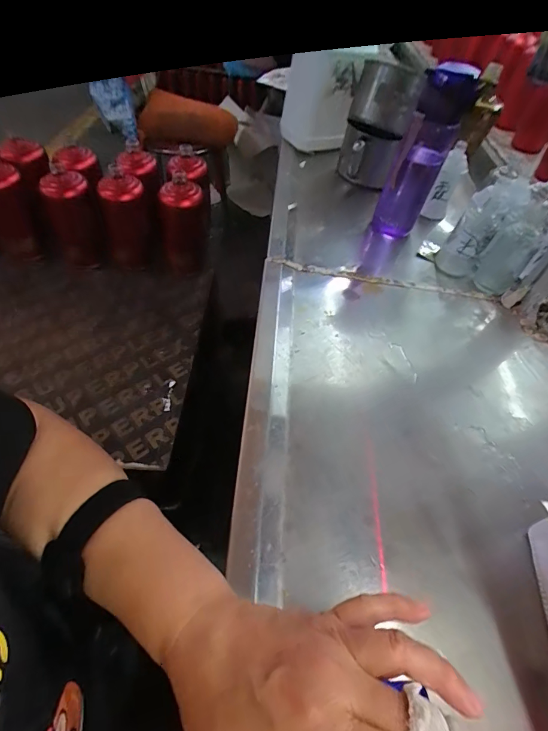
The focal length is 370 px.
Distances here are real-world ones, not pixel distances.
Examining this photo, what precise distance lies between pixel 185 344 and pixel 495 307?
496 mm

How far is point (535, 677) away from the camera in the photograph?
0.964 ft

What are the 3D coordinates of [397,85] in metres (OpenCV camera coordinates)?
(0.207, -0.469, 0.623)

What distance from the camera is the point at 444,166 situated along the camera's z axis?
23.79 inches

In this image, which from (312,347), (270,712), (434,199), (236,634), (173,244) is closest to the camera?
(270,712)

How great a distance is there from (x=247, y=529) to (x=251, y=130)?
160.7cm

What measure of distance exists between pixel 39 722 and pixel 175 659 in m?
0.07

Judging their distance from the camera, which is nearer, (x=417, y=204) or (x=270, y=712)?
(x=270, y=712)

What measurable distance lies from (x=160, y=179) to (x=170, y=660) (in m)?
0.75

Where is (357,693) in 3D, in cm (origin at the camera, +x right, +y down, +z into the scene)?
(3.9, 15.5, 17.6)

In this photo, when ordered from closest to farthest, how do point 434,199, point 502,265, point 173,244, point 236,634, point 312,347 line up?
point 236,634 → point 312,347 → point 502,265 → point 434,199 → point 173,244

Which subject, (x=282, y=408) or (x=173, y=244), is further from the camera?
(x=173, y=244)

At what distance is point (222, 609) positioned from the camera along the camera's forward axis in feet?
0.70

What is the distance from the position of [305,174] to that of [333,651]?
77.9 cm

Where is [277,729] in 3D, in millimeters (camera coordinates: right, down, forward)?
(1, 158, 161)

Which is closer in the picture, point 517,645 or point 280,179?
point 517,645

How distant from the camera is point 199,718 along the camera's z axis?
17.6 cm

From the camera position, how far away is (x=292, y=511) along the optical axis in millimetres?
322

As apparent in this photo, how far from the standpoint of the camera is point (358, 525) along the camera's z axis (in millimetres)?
319

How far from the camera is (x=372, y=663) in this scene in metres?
0.19

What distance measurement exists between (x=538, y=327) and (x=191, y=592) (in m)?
0.55

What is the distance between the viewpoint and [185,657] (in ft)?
0.63

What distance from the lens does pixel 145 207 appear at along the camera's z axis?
0.64 metres
